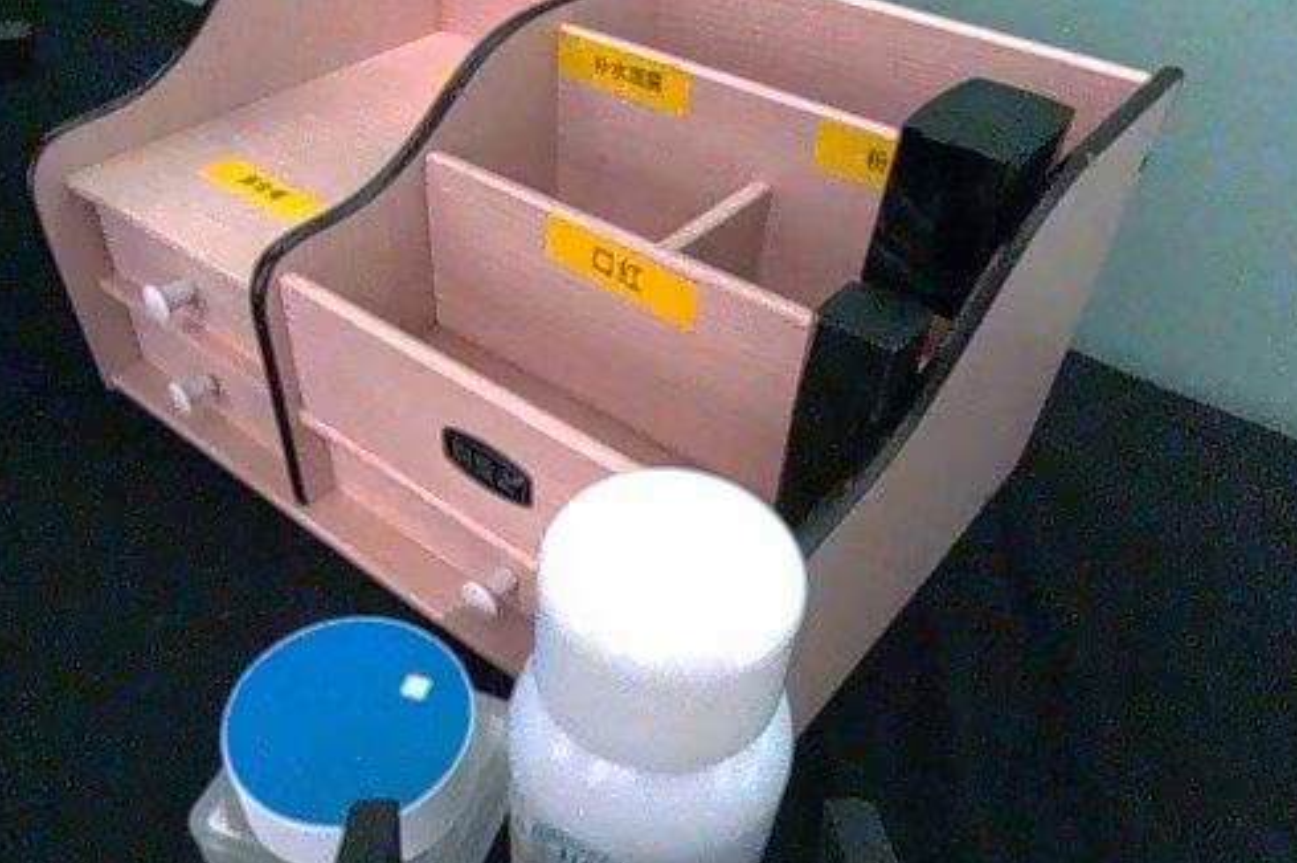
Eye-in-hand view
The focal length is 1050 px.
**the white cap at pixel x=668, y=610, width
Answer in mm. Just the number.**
33

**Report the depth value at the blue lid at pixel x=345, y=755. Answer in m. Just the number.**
0.22

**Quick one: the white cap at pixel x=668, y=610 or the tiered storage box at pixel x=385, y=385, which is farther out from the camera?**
tiered storage box

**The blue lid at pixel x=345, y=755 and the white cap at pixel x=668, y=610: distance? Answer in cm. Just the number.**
11

